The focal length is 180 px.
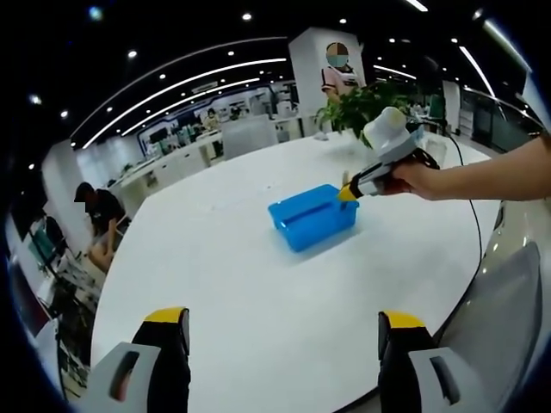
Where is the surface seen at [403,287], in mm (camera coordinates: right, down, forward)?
(197, 109, 243)

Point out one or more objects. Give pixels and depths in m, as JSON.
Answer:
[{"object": "green plant", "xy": [357, 102], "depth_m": 0.534}]

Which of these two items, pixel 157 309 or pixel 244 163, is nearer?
pixel 157 309

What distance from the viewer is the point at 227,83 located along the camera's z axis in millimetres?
3732

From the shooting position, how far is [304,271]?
0.318 m

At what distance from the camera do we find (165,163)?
2.041 metres

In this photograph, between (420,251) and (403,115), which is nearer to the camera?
(403,115)

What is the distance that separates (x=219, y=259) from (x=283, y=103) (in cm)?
317.6

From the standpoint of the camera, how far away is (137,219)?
67.8cm

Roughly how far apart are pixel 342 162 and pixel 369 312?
60.0 cm

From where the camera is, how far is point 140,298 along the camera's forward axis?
31.3cm

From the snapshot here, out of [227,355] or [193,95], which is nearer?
[227,355]

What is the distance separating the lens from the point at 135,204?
2.406 metres

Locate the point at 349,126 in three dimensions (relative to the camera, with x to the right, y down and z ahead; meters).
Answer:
(0.251, -0.377, 0.610)

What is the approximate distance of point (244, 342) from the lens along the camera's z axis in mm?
228

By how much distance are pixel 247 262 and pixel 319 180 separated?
368 millimetres

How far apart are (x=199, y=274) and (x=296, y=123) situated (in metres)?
3.519

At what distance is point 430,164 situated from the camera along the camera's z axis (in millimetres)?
214
